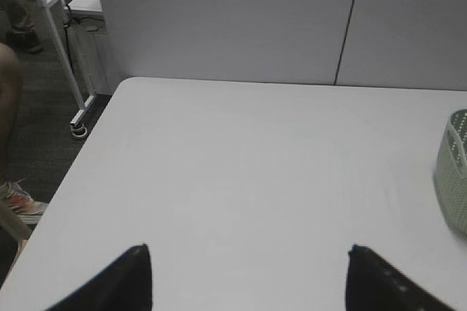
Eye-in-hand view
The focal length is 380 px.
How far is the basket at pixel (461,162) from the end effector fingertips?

approximately 41.9 cm

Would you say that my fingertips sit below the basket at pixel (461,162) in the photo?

yes

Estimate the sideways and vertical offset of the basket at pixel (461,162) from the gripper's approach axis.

right 25.4 cm; down 7.1 cm

